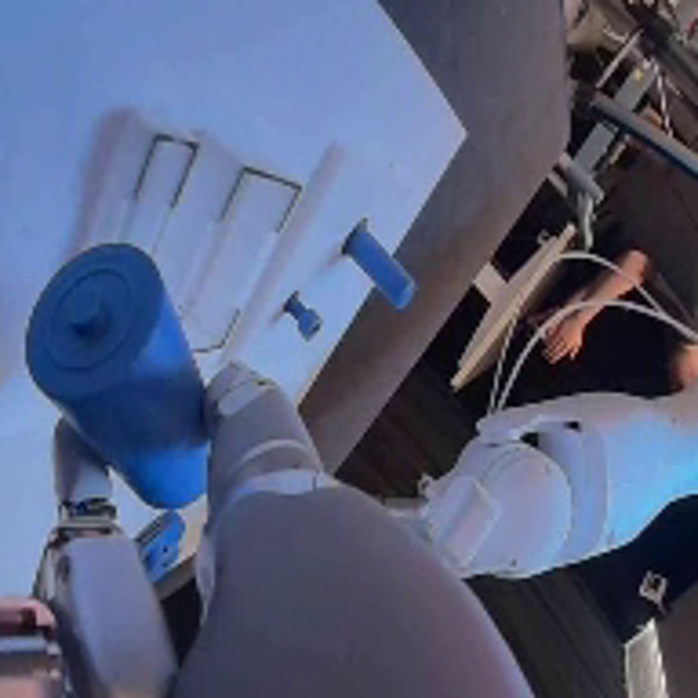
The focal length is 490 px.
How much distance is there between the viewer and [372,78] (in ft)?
0.740

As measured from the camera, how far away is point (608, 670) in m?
2.441

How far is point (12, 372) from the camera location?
0.139 meters

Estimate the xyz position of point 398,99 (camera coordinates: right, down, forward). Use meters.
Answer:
(0.029, -0.103, 0.256)

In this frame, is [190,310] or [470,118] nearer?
[190,310]

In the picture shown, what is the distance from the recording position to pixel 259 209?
179 millimetres

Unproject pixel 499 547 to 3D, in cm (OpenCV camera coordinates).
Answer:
(12.4, 11.7, 37.8)

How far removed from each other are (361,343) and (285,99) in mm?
317

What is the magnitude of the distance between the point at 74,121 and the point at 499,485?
35.5 cm

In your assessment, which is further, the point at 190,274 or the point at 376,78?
the point at 376,78

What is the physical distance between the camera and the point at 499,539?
377 millimetres

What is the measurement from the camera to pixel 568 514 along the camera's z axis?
397 millimetres

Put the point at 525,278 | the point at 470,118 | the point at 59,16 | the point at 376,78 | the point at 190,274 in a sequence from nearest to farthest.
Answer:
the point at 59,16, the point at 190,274, the point at 376,78, the point at 470,118, the point at 525,278

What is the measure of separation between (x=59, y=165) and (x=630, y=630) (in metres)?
3.746

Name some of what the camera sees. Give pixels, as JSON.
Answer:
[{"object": "blue cylinder", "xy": [125, 361]}]

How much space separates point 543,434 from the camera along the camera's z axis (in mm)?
428

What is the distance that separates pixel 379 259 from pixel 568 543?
273 millimetres

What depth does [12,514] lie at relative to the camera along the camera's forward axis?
6.95 inches
